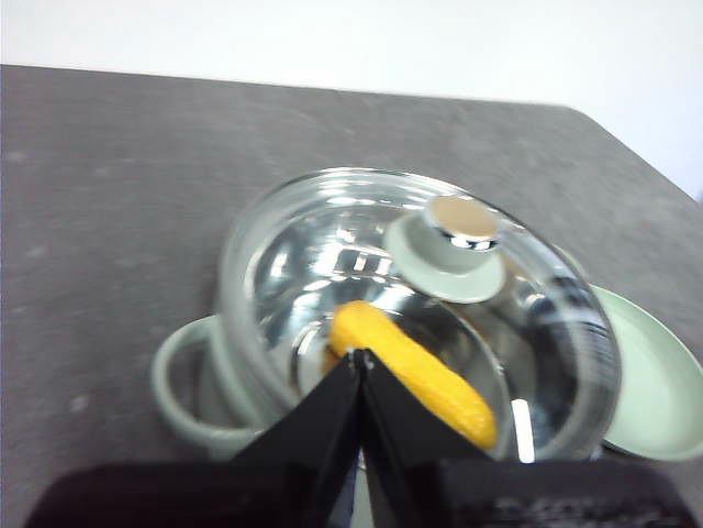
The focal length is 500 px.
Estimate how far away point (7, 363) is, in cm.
34.4
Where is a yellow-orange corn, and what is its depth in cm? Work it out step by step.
Position in the image: (412, 369)
Edge pixels: (333, 315), (496, 421)
Span in the image = sqrt((496 - 333)^2 + (421 - 315)^2) = 194 px
Real span: about 12.7 cm
Distance = focal length * real span / span in the image = 500 * 12.7 / 194 = 32.7 cm
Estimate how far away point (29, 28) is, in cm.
60.1
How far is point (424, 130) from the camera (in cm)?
77.9
